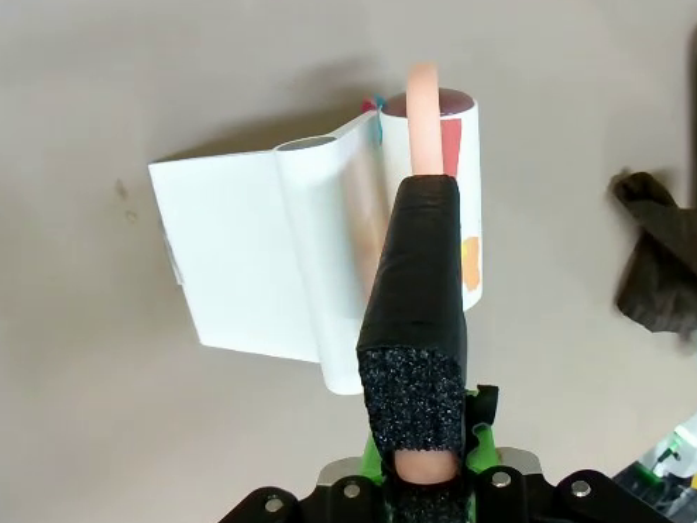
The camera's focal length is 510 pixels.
Of point column 320, row 7 and point column 426, row 253, the one nearer the lens is point column 426, row 253.
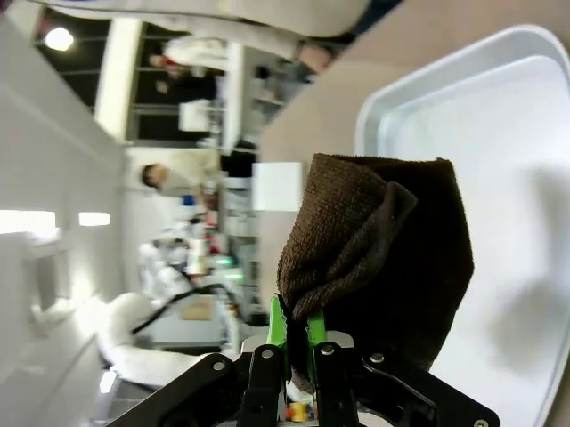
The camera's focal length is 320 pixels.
Of point column 170, row 46 and point column 23, row 365, the one nearer the lens is point column 23, row 365.
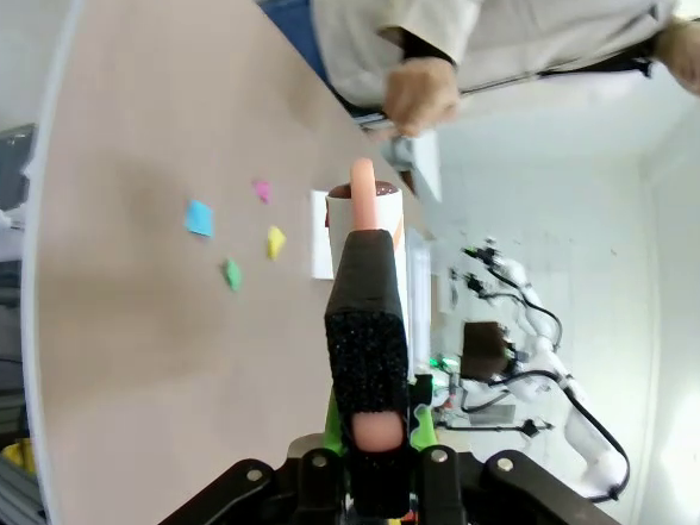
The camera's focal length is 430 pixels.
Of point column 595, row 33 and point column 247, row 118, the one nearer the lens is point column 247, row 118.
